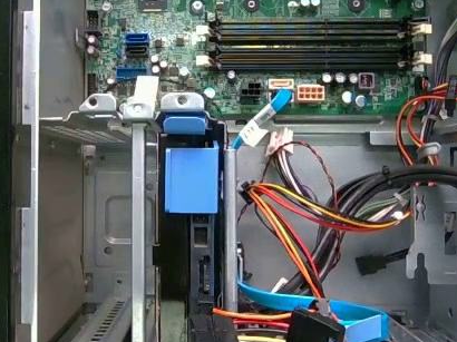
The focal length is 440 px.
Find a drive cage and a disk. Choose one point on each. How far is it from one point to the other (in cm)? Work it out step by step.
Drive cage: pixel (123, 225), depth ~ 33.4 cm
Disk: pixel (192, 181), depth ~ 17.7 cm
Gap in the image plane ~ 6.4 cm
Depth gap = 33.4 - 17.7 = 15.7 cm
Straight-line distance = sqrt(gap in the image plane**2 + depth gap**2) = sqrt(6.4**2 + 15.7**2) = 17.0 cm
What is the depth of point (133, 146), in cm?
18.2
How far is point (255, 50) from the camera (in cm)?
31.2
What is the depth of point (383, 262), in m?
0.322
